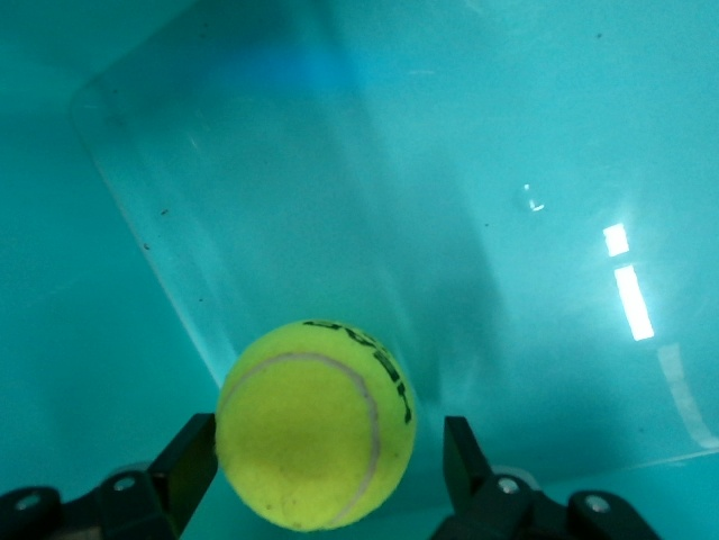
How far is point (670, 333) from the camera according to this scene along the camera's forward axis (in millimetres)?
147

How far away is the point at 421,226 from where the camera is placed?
0.514ft

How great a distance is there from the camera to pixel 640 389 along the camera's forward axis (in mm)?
155

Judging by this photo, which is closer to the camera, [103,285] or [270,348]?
[270,348]

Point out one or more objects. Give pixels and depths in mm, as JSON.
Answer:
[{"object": "tennis ball", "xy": [316, 440], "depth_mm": 125}]

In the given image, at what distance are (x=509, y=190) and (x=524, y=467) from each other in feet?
0.365

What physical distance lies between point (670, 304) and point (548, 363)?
44 millimetres

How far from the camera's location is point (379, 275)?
0.166 m

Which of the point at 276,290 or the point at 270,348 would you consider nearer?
the point at 270,348

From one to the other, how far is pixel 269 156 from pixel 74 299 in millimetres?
85

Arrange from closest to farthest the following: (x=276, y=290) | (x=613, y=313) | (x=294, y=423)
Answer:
(x=294, y=423)
(x=613, y=313)
(x=276, y=290)

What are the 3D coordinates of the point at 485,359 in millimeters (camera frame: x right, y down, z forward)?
(47, 33, 166)

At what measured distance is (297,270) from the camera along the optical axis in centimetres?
17.3

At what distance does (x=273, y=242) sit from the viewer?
17.2 cm

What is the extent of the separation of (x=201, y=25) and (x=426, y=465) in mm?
193

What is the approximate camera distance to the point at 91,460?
0.455 feet

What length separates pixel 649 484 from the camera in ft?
0.509

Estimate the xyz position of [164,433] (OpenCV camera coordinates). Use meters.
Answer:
(-0.076, 0.062, 0.166)
